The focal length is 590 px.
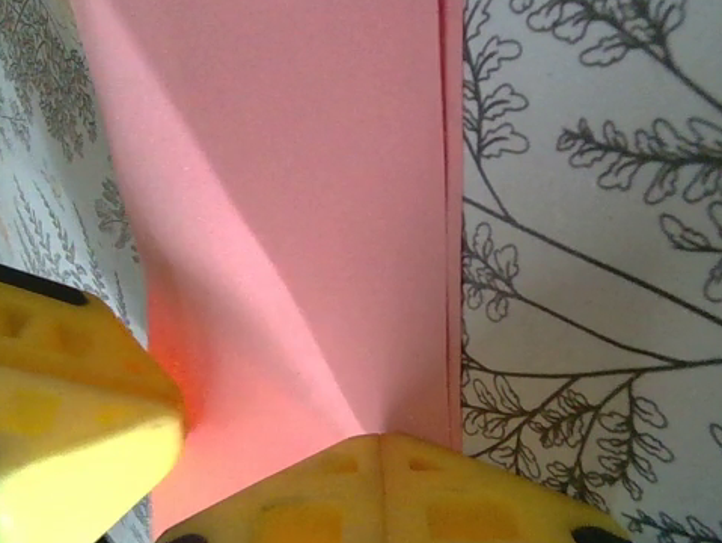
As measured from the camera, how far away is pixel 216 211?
0.108 m

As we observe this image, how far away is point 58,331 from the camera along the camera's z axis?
13.2 cm

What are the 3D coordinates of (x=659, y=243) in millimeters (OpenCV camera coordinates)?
(26, -2, 50)

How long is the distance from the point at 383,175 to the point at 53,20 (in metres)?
0.117

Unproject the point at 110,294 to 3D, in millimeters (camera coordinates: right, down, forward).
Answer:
(-78, 7, 187)

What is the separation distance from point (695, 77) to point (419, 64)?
0.028 m

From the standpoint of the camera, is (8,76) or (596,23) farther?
(8,76)

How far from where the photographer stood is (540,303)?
62 millimetres

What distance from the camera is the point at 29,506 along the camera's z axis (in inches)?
4.19

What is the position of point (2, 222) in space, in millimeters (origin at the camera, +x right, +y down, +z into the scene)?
(-175, -24, 291)

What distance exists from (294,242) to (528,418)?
0.143 ft

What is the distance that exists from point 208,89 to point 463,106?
0.170 ft

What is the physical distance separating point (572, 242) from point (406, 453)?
4.1 centimetres

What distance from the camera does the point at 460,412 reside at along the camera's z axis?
0.078 meters

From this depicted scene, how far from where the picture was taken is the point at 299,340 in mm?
102

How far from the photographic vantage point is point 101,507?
0.394 ft

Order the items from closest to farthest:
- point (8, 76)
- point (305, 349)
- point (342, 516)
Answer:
point (342, 516)
point (305, 349)
point (8, 76)

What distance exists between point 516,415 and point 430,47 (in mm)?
44

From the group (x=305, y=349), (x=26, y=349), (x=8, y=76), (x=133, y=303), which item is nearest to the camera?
(x=305, y=349)

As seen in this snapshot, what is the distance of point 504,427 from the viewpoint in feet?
0.240

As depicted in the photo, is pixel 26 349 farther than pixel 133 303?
No

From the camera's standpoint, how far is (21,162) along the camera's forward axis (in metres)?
0.218
